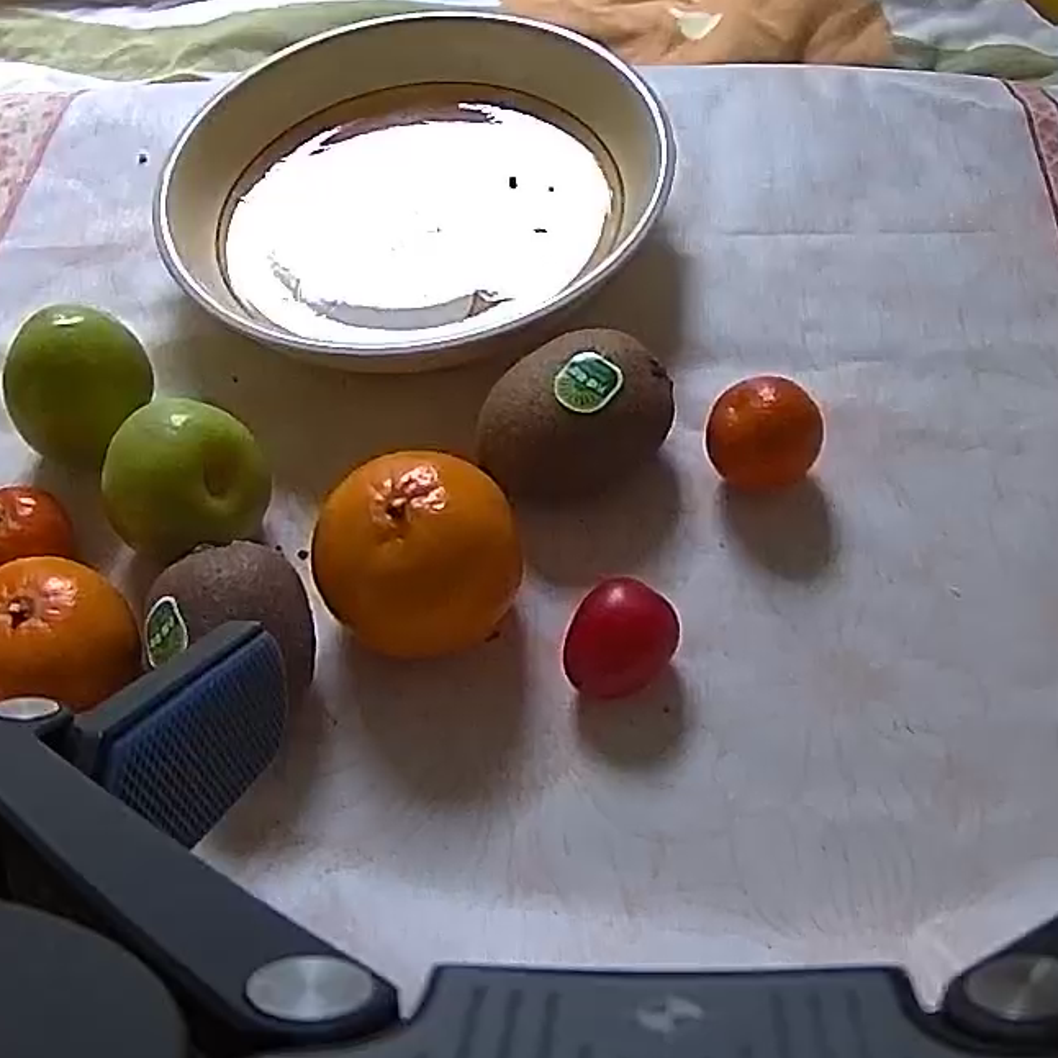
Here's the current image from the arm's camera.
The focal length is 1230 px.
compared to the green fruit @ x=77, y=369, the red tomato @ x=624, y=628 is more to the right in this shot.
The way the green fruit @ x=77, y=369 must go, vertically in the frame, to land at the red tomato @ x=624, y=628 is down.
